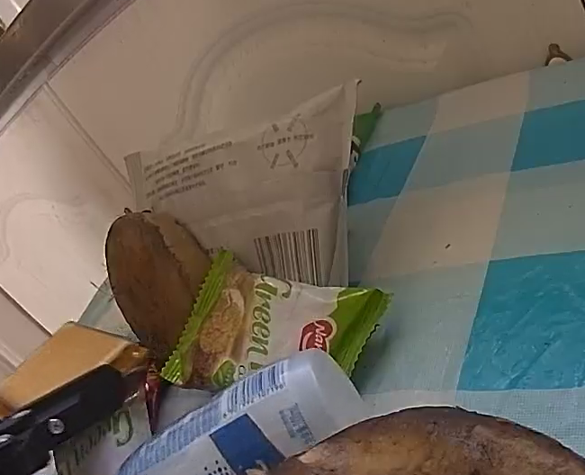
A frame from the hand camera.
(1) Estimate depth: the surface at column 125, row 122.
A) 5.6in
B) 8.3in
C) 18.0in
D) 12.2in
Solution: C
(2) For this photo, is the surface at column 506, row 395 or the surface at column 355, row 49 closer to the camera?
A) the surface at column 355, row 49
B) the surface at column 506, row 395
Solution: B
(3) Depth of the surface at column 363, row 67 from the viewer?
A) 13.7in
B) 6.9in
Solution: A
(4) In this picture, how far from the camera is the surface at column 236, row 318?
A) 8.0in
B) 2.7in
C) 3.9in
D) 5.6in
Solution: A
